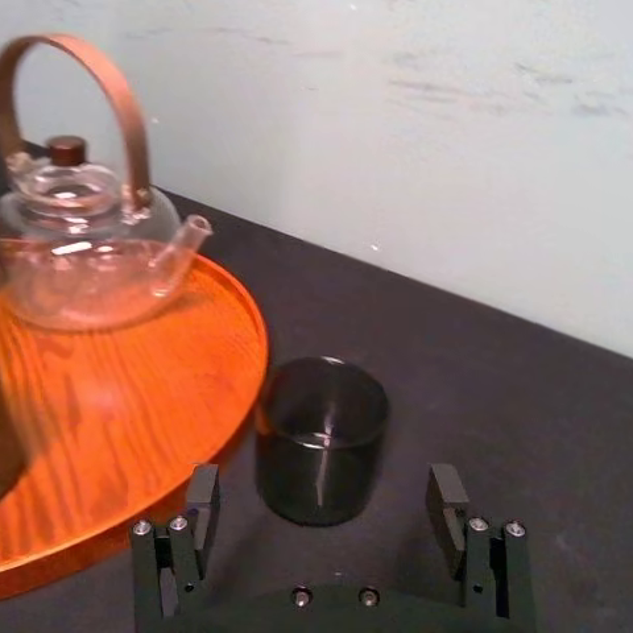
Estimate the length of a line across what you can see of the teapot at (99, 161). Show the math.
Actual size ≈ 17.4 cm
Edge pixels: (92, 329), (105, 57)
Size in the image = √((105 - 92)² + (329 - 57)²) = 272 px
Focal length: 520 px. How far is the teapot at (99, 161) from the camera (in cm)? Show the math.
Depth = focal length × actual size / size in the image = 520 × 17.4 / 272 = 33.3 cm
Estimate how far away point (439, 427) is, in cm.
32.1
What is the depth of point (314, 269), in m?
0.48
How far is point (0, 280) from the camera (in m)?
0.35
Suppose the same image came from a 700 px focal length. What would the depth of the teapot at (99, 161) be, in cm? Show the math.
Depth = focal length × actual size / size in the image = 700 × 17.4 / 272 = 44.8 cm
